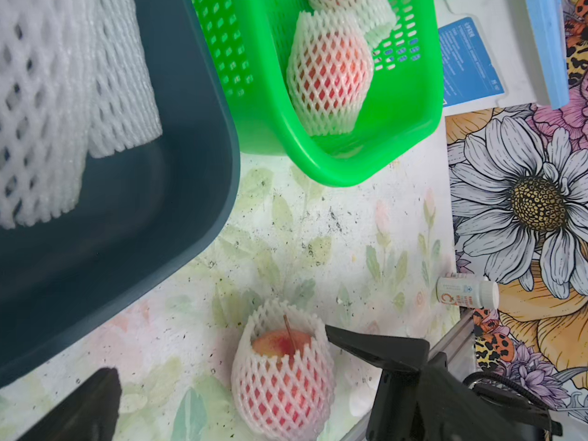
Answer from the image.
The camera depth at the small white bottle at [466, 291] is 19.9 in.
The breadth of the small white bottle at [466, 291] is about 2.0 in.
